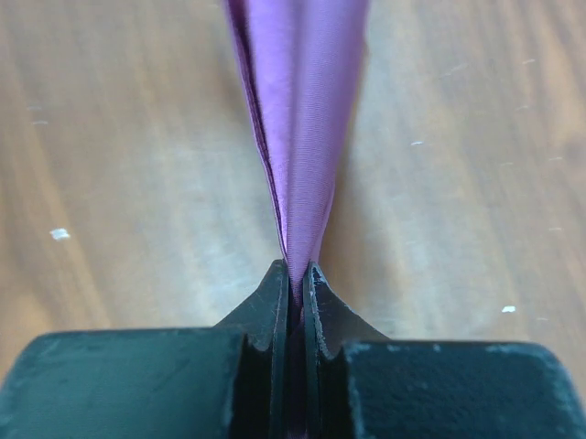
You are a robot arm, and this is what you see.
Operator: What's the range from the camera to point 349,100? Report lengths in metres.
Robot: 0.207
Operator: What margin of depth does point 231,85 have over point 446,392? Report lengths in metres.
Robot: 0.188
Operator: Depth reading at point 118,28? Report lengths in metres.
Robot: 0.224
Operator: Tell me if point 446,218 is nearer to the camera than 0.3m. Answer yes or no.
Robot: Yes
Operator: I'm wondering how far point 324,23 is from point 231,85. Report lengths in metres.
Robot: 0.065
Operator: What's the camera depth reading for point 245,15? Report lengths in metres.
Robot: 0.206
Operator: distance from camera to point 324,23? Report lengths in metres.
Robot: 0.194
